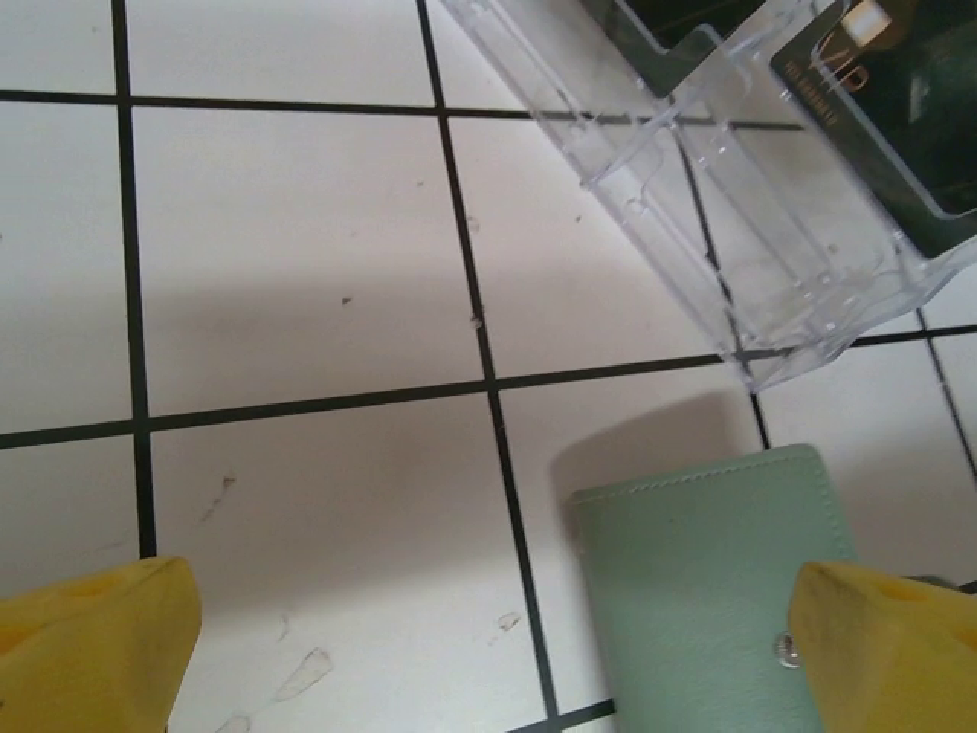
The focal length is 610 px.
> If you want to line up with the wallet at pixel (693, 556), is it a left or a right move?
right
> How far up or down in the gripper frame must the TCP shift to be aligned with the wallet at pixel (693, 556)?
down by 1.8 inches
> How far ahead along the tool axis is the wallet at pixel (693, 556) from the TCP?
2.2 inches
